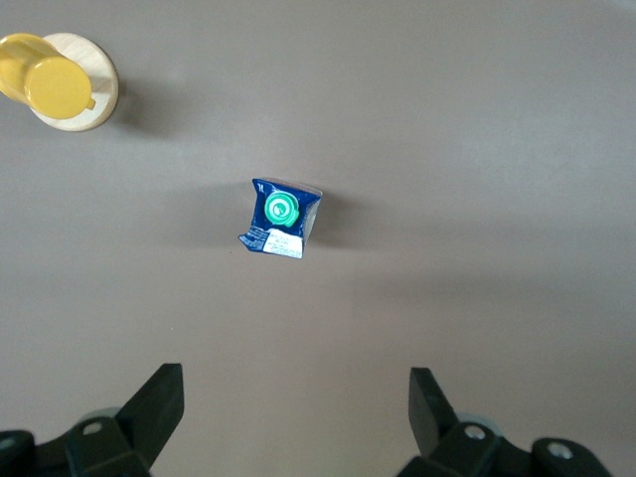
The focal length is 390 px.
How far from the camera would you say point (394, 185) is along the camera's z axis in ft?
1.877

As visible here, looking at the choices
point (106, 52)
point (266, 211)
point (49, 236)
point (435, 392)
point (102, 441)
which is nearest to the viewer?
point (102, 441)

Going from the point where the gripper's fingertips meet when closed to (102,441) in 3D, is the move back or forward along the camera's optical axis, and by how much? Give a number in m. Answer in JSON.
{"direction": "back", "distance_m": 0.065}

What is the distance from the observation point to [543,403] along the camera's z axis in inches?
24.80

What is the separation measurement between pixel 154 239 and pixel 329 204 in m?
0.271

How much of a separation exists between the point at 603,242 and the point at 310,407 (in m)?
0.529

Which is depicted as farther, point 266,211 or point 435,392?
point 266,211

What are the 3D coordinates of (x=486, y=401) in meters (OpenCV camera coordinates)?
(0.272, 0.262, 0.629)

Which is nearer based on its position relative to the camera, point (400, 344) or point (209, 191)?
point (209, 191)

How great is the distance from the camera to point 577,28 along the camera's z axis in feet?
1.769

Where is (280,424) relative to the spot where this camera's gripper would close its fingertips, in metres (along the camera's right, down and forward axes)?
(-0.056, 0.239, 0.469)

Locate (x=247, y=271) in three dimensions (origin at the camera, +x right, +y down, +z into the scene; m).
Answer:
(-0.112, 0.044, 0.592)

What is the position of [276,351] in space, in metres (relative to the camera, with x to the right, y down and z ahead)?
(-0.071, 0.173, 0.613)

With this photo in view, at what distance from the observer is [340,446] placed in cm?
64.1

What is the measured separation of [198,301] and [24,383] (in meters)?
0.320

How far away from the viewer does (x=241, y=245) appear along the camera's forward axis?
585 mm

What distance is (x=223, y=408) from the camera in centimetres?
62.8

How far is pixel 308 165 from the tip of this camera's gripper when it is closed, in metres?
0.439

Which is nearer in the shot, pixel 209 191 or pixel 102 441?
pixel 102 441

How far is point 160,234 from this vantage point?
58.1 cm

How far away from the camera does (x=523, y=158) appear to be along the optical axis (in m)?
0.567

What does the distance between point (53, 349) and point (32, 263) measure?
0.141m

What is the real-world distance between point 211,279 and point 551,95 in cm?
57.2

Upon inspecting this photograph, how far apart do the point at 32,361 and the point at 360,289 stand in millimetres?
537

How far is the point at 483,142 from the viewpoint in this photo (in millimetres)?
563

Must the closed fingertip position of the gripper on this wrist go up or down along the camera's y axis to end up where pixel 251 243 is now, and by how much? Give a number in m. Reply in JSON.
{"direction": "up", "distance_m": 0.061}

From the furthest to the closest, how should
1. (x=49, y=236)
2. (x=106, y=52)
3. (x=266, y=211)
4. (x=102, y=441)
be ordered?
(x=49, y=236)
(x=106, y=52)
(x=266, y=211)
(x=102, y=441)
